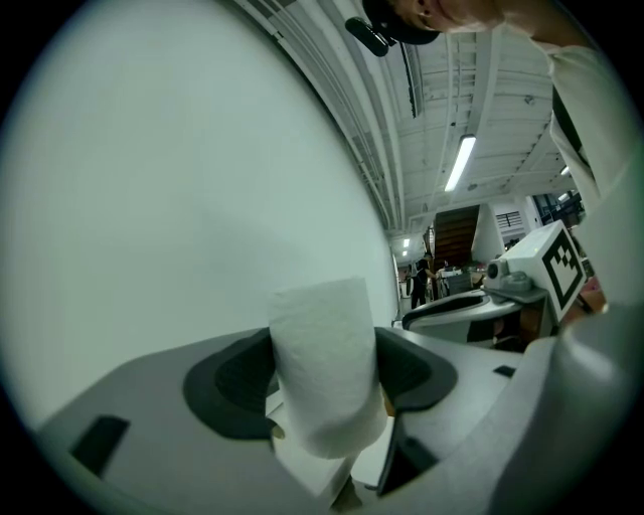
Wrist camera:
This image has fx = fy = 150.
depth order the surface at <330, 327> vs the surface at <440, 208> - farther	the surface at <440, 208>
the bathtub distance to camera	not in this picture
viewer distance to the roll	3.5 inches
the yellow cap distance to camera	not in this picture
